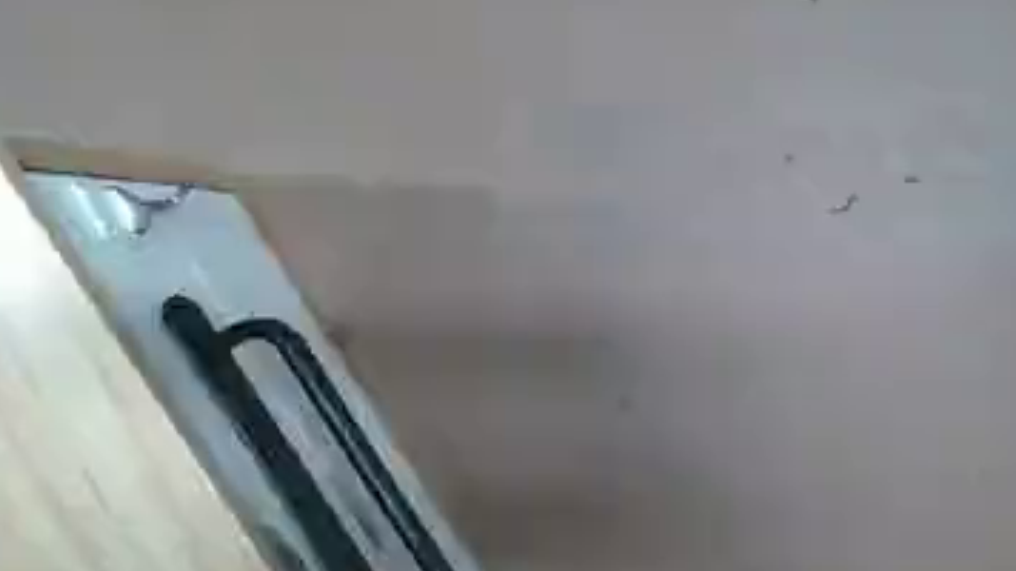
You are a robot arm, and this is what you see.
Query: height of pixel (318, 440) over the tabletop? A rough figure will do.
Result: Relative to the tabletop, the height of pixel (318, 440) is 14 centimeters.
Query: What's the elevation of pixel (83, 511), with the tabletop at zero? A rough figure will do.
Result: Measured up from the tabletop, pixel (83, 511) is at 21 centimeters.
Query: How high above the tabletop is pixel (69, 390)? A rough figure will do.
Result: Pixel (69, 390) is 21 centimeters above the tabletop.
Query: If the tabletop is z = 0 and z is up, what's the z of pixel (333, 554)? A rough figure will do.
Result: Pixel (333, 554) is 17 centimeters above the tabletop.
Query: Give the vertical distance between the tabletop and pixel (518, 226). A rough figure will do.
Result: Measured up from the tabletop, pixel (518, 226) is at 0 centimeters.
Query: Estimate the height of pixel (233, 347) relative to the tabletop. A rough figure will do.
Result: Measured up from the tabletop, pixel (233, 347) is at 16 centimeters.
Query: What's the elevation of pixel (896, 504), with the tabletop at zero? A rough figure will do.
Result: Relative to the tabletop, the height of pixel (896, 504) is 0 centimeters.
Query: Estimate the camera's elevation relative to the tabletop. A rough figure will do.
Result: The lens's height over the tabletop is 57 centimeters.
